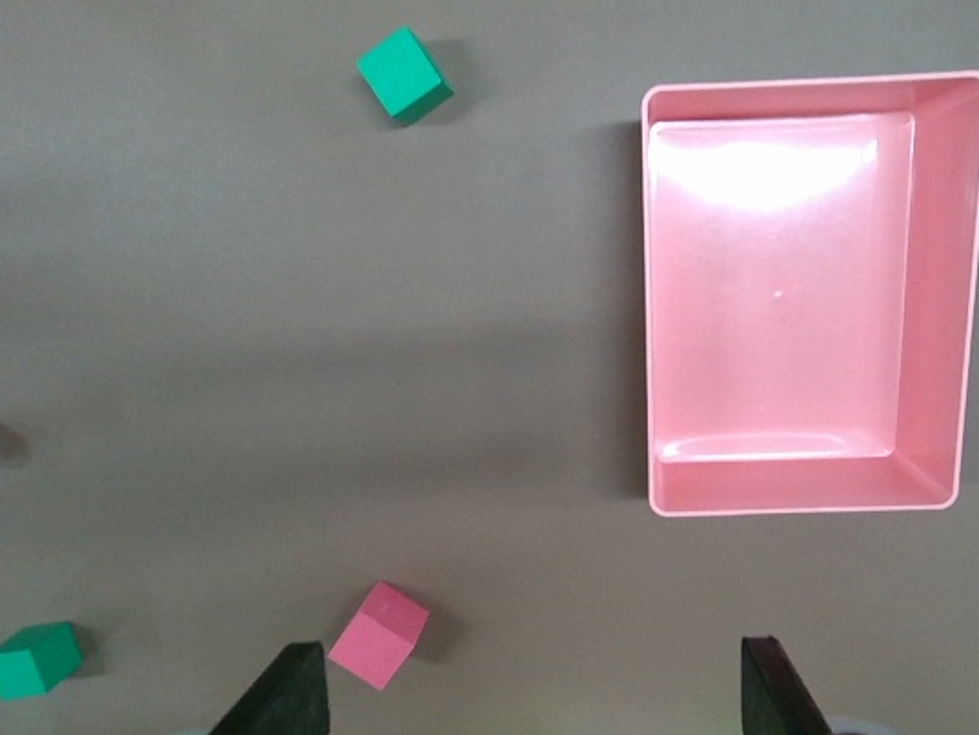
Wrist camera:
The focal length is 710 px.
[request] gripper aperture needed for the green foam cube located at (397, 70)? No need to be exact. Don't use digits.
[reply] five centimetres
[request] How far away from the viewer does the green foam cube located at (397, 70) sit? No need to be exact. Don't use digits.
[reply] fifty-four centimetres
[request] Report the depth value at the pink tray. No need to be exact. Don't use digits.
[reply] fifty-nine centimetres
